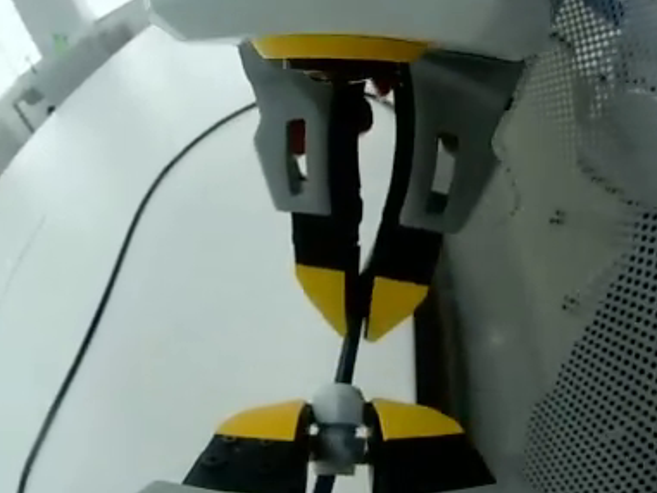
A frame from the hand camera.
Which one is more in the foreground, the point at [125, 76] or the point at [456, 83]?
=> The point at [456, 83]
How far away does the point at [133, 231] sit from the point where this was shot? Roughly is fine. Spell it out.
=> Thirty-six centimetres
How far does the point at [306, 323] lie from the point of view of this shot? Roughly is fine. Spell it out.
=> Twenty-four centimetres
